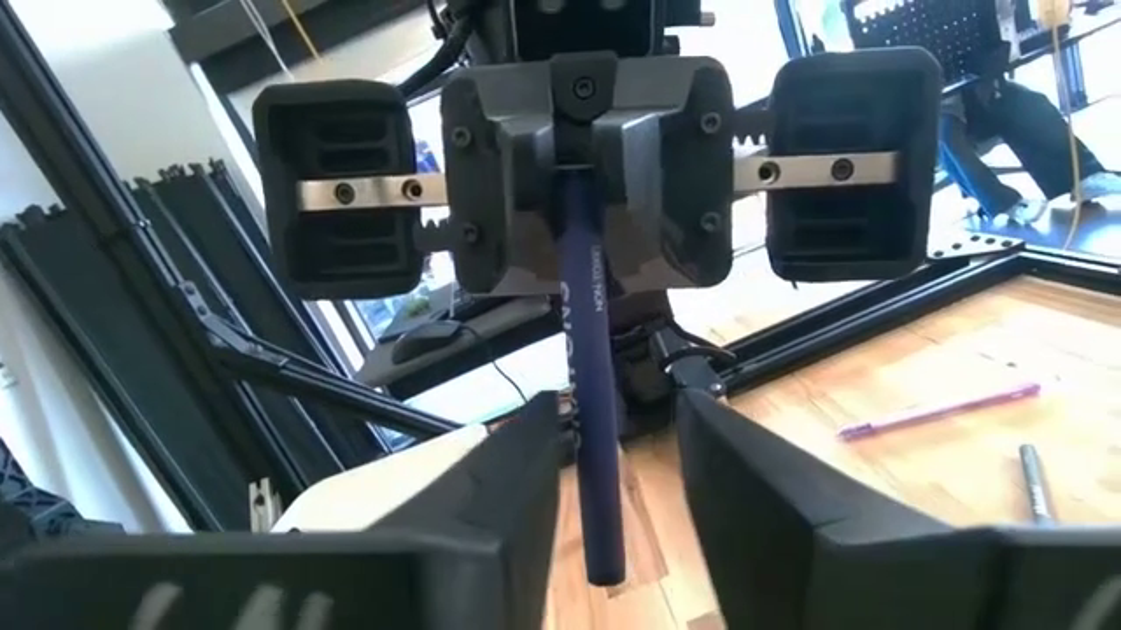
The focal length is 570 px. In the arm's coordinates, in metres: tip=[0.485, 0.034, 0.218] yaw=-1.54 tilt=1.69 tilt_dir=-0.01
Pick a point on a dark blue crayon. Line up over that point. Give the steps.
Dark blue crayon: at (592, 403)
Spot straight below the gripper: below the picture
Offset right in the picture ≈ -0.007 m
Offset up in the picture ≈ 0.008 m
Picture right, in the arm's axes = (cos(yaw), sin(yaw)) = (cos(-1.54), sin(-1.54)) = (0.031, -1.000)
Picture up, in the arm's axes = (-sin(yaw), cos(yaw)) = (1.000, 0.031)
Move = offset right × picture right + offset up × picture up = -0.007 × (0.031, -1.000) + 0.008 × (1.000, 0.031) = (0.008, 0.007) m
New position = tip + move = (0.485, 0.034) + (0.008, 0.007) = (0.493, 0.041) m
Length of the move = √(0.008² + 0.007²) = 0.011 m
Already lined up (within 0.02 m)? 0.011 < 0.02, so yes
